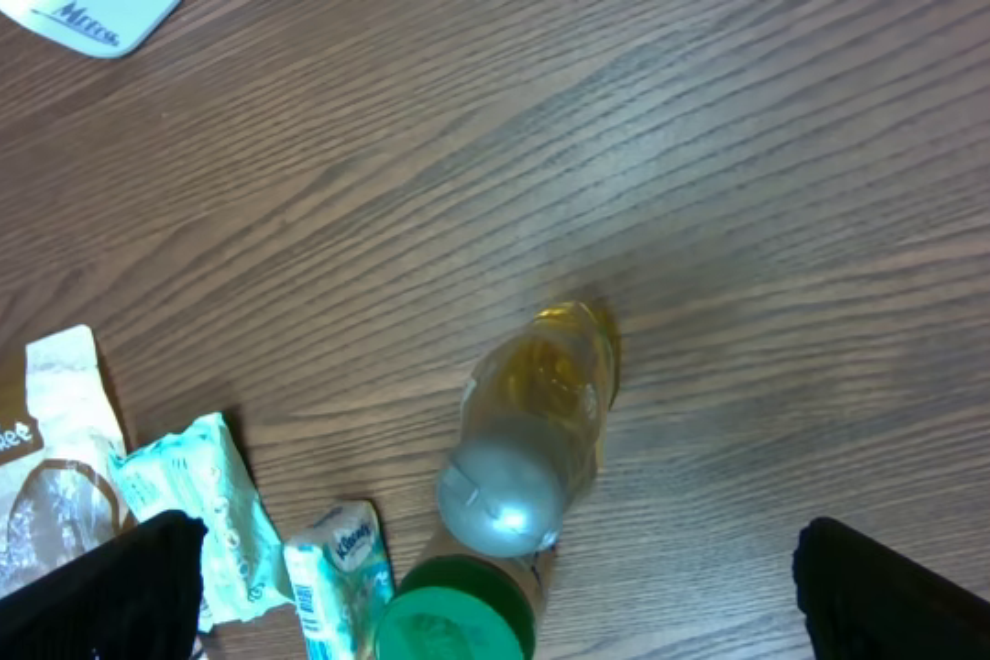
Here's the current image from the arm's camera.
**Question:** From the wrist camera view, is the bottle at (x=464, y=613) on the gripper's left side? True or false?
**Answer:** True.

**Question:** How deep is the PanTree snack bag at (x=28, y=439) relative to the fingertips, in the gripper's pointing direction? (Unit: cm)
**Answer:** ~21.7 cm.

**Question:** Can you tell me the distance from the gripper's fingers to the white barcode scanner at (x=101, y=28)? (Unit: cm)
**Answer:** ~34.8 cm.

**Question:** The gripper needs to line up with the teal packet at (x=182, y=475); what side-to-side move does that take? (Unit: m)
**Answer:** Left: 0.182 m.

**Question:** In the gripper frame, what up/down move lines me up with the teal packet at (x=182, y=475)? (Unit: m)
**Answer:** Down: 0.136 m.

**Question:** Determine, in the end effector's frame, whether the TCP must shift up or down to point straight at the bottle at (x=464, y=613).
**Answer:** Down.

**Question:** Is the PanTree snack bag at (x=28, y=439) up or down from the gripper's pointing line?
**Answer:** Down.

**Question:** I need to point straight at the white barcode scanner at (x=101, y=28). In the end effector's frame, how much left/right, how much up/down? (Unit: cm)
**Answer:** Left: 21.2 cm, up: 8.5 cm.

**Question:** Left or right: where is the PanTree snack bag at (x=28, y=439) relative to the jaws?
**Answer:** Left.

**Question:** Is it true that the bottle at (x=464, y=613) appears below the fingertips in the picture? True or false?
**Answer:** True.

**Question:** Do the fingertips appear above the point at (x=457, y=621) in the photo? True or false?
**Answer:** True.

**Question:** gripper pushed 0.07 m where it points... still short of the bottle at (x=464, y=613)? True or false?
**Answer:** True.

